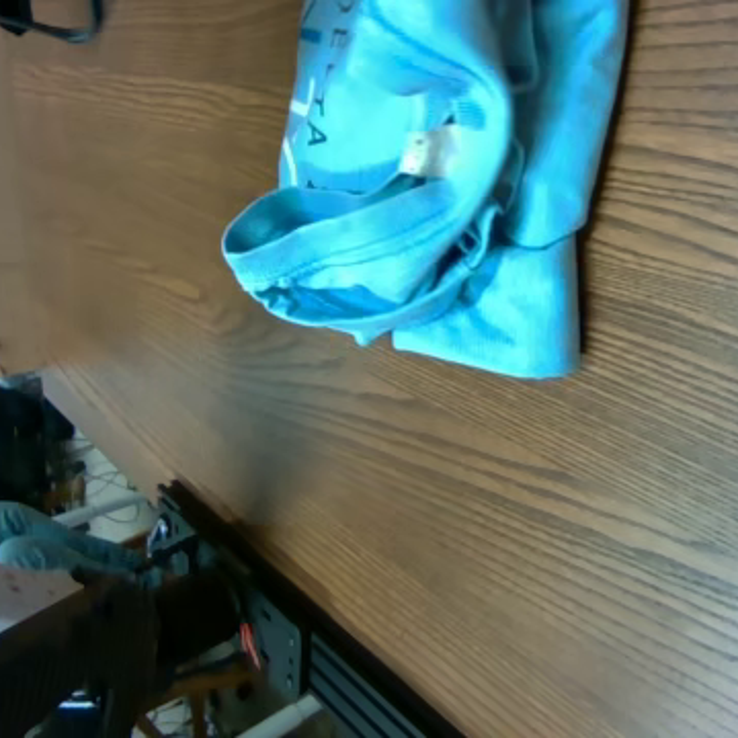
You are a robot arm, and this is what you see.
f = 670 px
The blue cloth at column 372, row 253 lies roughly 20.4 cm from the fingertips.
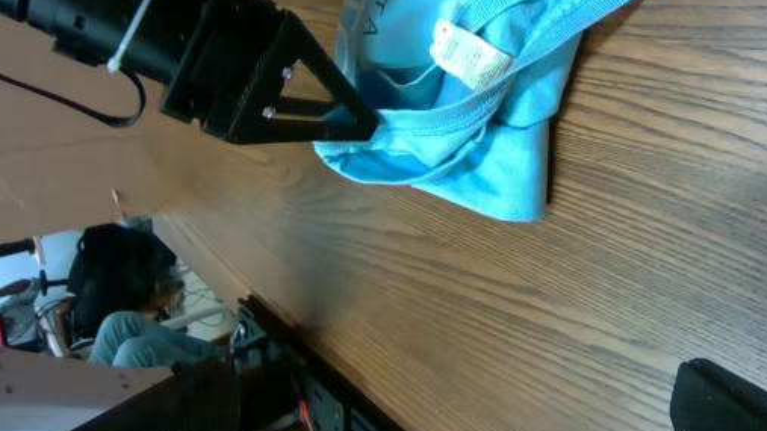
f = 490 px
The white care label lies roughly 20.5 cm from the fingertips.
